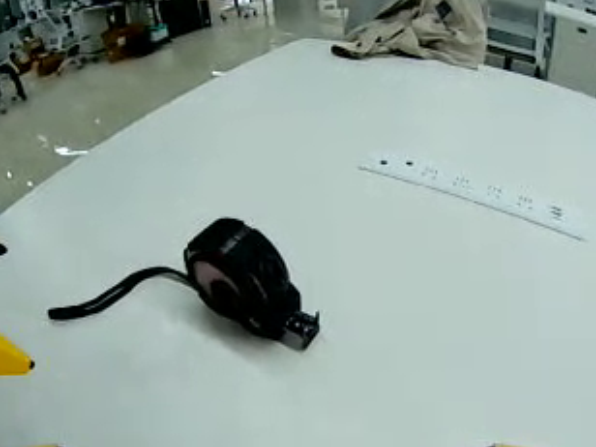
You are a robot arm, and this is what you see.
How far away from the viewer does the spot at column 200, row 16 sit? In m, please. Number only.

4.646

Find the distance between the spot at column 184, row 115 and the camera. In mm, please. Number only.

715

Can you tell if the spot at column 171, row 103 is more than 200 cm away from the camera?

nope

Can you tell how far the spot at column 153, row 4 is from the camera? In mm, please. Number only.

4167

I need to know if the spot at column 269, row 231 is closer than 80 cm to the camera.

yep

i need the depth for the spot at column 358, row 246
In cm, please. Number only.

40.7

